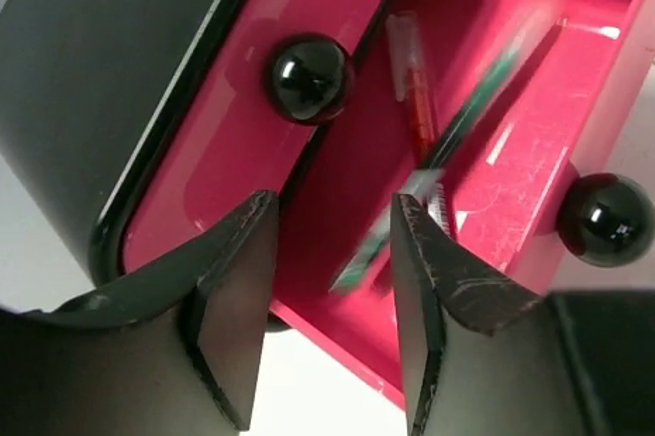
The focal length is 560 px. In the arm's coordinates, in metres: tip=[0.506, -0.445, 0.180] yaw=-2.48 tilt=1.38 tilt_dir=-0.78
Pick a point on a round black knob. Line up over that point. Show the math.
Round black knob: at (607, 214)
Going straight down, the gripper lands at: (527, 297)
Gap right in the picture ≈ 0.058 m
Gap up in the picture ≈ 0.006 m
Picture right, in the arm's axes = (cos(yaw), sin(yaw)) = (cos(-2.48), sin(-2.48)) = (-0.789, -0.614)
Picture up, in the arm's axes = (-sin(yaw), cos(yaw)) = (0.614, -0.789)
Move = gap right × picture right + gap up × picture up = 0.058 × (-0.789, -0.614) + 0.006 × (0.614, -0.789) = (-0.042, -0.040) m
New position = tip + move = (0.506, -0.445) + (-0.042, -0.040) = (0.464, -0.485) m
Distance to move = √((-0.042)² + (-0.040)²) = 0.058 m
Lined up already (within 0.02 m)? 0.058 ≥ 0.02, so no
